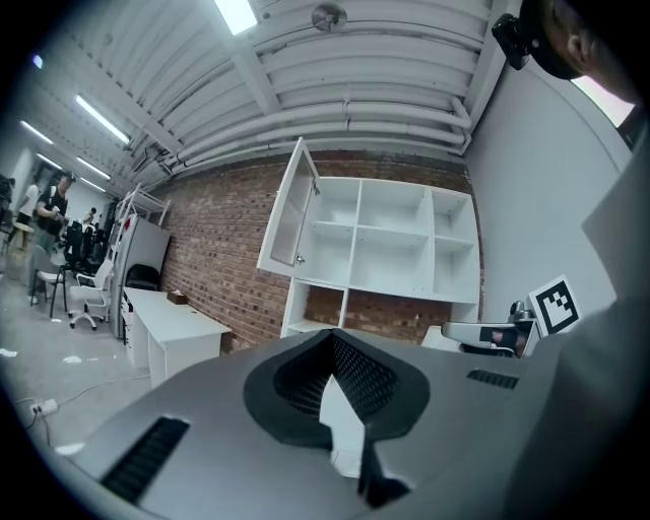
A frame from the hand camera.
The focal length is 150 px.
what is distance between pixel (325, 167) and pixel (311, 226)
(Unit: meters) 0.799 meters
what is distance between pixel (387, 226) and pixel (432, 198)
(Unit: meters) 0.341 meters
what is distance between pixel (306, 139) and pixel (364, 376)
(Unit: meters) 1.715 meters
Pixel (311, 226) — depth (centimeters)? 90.8 centimeters
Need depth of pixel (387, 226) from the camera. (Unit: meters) 1.004 meters
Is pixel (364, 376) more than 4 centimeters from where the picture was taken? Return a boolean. true
